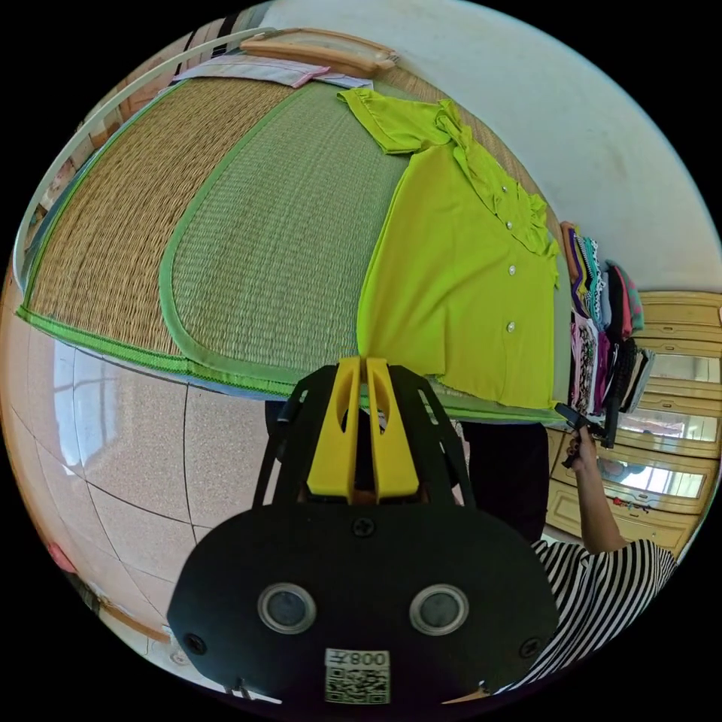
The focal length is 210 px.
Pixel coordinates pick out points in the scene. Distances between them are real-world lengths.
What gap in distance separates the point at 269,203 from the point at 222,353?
162 millimetres

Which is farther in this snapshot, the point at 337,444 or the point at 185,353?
the point at 185,353

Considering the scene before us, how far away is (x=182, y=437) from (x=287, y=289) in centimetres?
77.1

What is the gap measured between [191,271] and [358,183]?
22.5cm

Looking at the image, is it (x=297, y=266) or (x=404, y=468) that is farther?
(x=297, y=266)

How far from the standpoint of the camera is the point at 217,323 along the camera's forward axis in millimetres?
160

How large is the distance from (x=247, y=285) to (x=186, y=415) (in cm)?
70.2

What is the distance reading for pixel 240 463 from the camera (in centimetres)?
67.8

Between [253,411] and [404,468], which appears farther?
[253,411]

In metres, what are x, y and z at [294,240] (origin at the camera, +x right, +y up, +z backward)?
(-0.070, 0.130, -0.186)

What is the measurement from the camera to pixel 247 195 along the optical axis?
0.157 m

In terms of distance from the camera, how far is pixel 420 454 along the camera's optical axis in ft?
0.234

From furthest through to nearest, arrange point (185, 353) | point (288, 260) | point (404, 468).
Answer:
point (288, 260)
point (185, 353)
point (404, 468)

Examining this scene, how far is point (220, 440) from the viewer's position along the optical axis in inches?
25.32

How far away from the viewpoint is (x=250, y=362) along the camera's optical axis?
17.7 cm

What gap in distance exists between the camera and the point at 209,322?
155 millimetres

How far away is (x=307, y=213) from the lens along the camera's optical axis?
19.0 centimetres

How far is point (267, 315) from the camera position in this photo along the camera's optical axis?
0.592 ft

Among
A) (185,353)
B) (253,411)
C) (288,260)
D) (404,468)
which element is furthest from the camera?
(253,411)

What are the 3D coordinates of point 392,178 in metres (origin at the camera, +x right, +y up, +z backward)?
(0.044, 0.278, -0.235)

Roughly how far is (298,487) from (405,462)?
37 millimetres

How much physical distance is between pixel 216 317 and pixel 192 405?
0.656 m

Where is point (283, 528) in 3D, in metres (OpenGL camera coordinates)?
(-0.022, -0.043, -0.046)
